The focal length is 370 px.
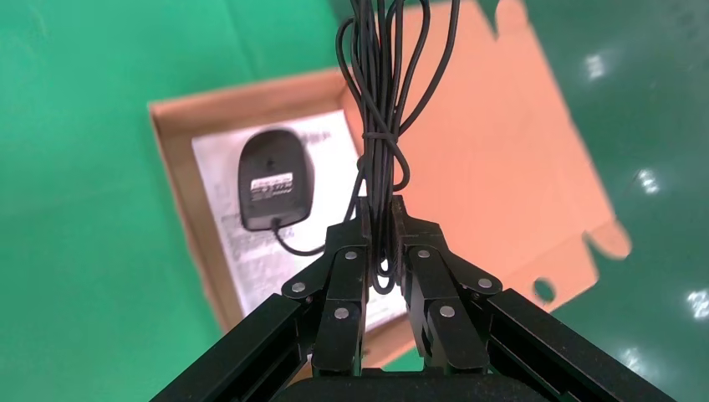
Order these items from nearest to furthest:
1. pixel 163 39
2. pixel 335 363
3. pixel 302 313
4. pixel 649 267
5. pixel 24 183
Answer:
pixel 335 363 → pixel 302 313 → pixel 24 183 → pixel 163 39 → pixel 649 267

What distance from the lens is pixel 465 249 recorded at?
13.24 inches

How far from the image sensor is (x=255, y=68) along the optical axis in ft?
1.17

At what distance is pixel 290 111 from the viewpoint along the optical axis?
355 mm

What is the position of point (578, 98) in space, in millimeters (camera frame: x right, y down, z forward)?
(284, -137, 465)

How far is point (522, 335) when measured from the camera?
8.8 cm

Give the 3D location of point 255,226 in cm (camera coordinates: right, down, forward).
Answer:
(-8.2, 1.7, 29.5)

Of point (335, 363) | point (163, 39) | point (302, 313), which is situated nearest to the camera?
point (335, 363)

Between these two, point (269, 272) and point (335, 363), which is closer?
point (335, 363)

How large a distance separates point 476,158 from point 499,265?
10.5 cm

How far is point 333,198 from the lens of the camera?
355 mm

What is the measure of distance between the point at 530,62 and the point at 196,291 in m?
0.41

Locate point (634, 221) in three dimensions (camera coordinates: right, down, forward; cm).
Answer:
(35.3, 2.1, 45.9)

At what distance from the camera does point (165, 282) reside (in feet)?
0.94

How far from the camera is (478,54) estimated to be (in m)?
0.38

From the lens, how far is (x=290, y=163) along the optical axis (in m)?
0.30

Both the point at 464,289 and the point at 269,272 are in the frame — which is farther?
the point at 269,272

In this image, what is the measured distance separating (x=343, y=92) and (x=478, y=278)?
29.4cm

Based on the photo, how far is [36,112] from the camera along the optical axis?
27.8 centimetres

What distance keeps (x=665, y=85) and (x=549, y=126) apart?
0.34m

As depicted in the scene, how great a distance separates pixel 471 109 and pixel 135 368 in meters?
0.36

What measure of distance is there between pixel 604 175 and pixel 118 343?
1.760 ft
